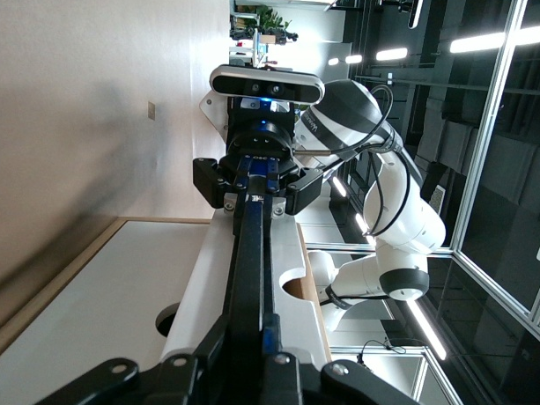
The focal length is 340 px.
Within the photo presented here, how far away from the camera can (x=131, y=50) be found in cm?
41.1

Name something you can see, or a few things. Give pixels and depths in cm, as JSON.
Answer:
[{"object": "handle", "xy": [250, 263], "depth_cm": 18.3}]

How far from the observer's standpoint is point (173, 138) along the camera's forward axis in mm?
626

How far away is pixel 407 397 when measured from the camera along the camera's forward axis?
96 mm

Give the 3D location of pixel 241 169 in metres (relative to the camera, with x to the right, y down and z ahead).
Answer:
(-0.025, -0.029, 0.301)

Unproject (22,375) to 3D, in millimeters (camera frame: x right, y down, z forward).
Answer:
(-138, 96, 187)

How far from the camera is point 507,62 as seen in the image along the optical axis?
1.423 m

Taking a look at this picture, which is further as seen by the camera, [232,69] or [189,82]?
[189,82]

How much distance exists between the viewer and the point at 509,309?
4.284 ft

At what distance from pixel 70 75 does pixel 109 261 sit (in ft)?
0.529

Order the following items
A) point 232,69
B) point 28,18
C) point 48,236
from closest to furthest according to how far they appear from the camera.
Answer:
point 28,18, point 48,236, point 232,69

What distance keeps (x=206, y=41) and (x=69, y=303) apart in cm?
87.1

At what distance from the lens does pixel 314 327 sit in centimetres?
18.8

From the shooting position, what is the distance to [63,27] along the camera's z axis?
0.270 metres

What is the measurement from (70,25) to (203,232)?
0.218m

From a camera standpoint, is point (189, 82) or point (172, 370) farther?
point (189, 82)

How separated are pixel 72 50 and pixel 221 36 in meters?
1.097

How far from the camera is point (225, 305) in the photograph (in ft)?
0.617
